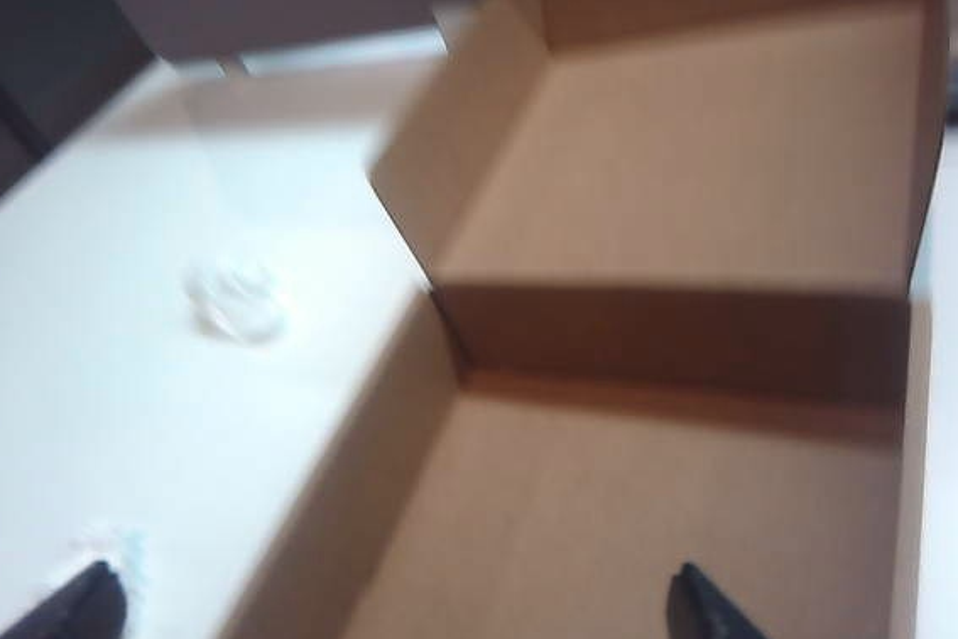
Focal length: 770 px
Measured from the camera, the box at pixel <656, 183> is thirty-four centimetres away.
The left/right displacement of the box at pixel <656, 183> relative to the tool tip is nine centimetres right.
